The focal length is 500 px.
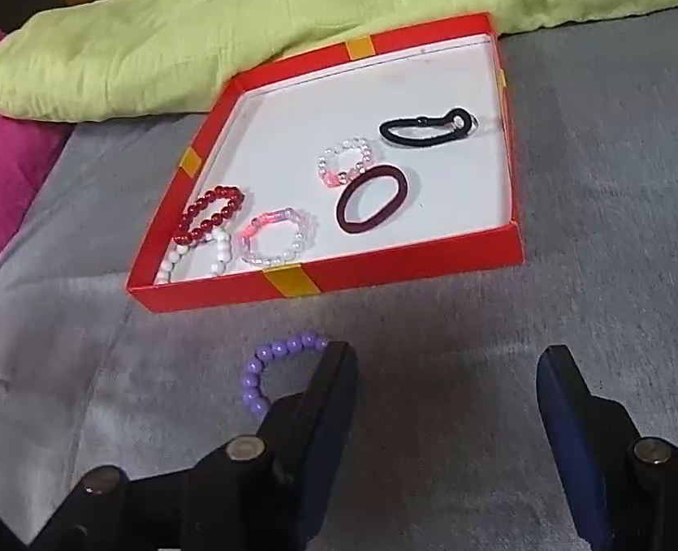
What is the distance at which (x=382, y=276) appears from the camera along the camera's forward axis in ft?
0.894

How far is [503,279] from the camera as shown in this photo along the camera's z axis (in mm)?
251

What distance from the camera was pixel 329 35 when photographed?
0.446 metres

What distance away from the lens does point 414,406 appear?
9.00 inches

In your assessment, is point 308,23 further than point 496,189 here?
Yes

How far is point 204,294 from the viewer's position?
31.6cm

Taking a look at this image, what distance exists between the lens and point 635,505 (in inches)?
2.50

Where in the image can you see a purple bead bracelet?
(278, 371)

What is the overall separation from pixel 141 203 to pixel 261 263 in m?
0.207

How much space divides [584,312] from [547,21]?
0.311 meters

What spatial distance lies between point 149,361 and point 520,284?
242 millimetres

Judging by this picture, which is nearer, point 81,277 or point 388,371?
point 388,371

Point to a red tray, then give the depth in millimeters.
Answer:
(349,274), 276 millimeters

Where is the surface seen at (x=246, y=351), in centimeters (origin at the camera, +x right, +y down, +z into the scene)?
(-5.6, 4.5, 29.1)

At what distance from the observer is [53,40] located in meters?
0.521

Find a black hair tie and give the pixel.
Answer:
(427,129)

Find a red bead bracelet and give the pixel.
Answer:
(207,215)

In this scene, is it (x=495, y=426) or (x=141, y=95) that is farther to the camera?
(x=141, y=95)

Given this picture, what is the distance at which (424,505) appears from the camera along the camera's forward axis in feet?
0.649

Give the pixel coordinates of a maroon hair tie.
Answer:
(371,200)

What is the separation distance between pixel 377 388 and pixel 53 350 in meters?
0.297

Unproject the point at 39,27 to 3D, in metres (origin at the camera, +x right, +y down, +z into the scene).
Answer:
(-0.444, -0.322, 0.548)
